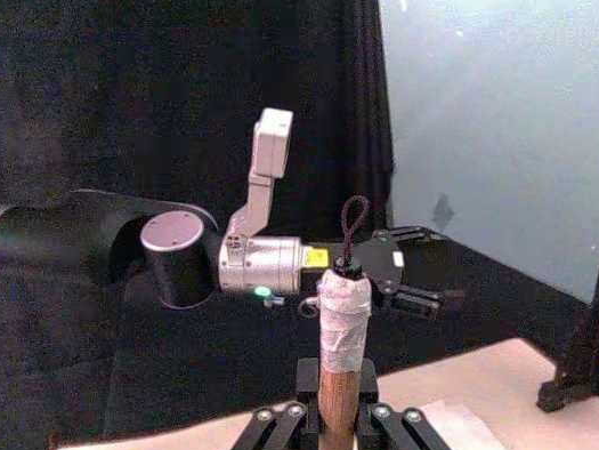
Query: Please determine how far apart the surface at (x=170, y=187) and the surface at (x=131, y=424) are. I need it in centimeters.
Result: Somewhere around 58.2 centimeters.
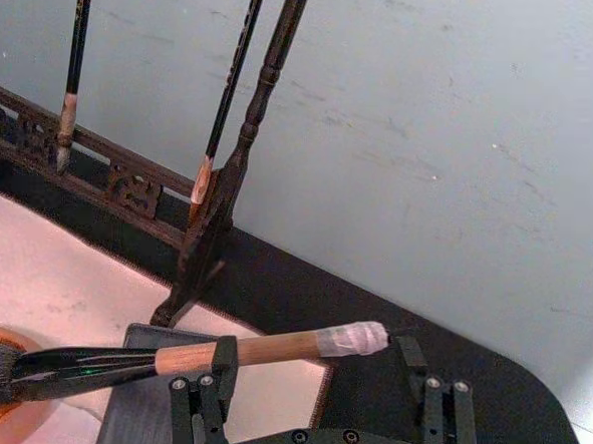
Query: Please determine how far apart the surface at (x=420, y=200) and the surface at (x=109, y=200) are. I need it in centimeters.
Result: Somewhere around 30.5 centimeters.
